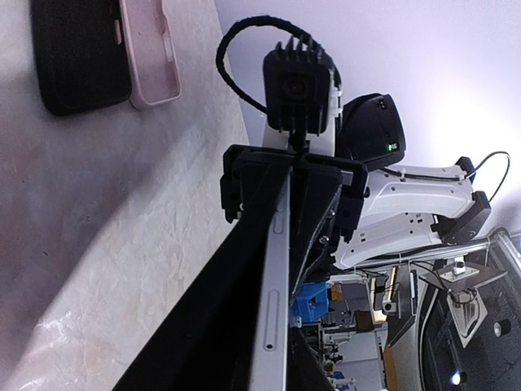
Operator: how far is the black phone case at <80, 54> in front of gripper along the direction its pointing
Tell me briefly.
Robot: 93mm ahead.
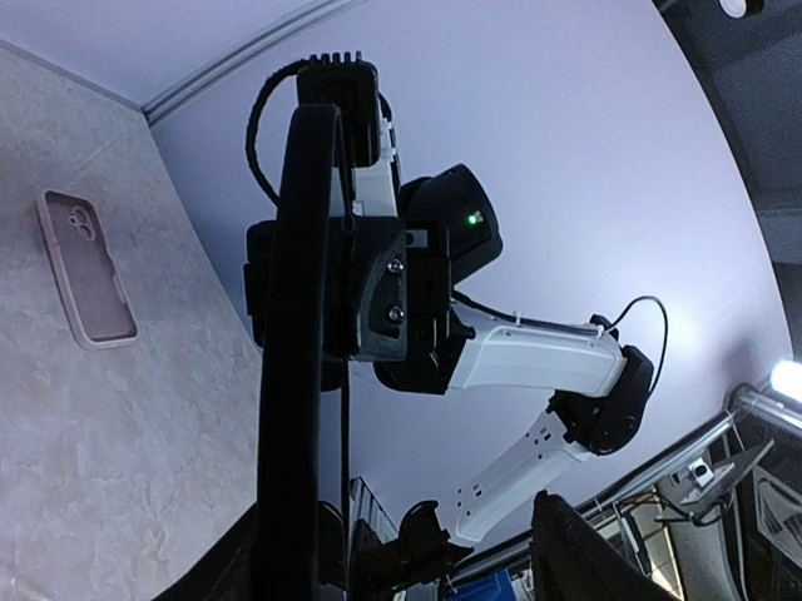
Operator: how far is the phone case at <88, 281> in front of gripper along the direction its pointing
Tell me briefly.
Robot: 231mm ahead.
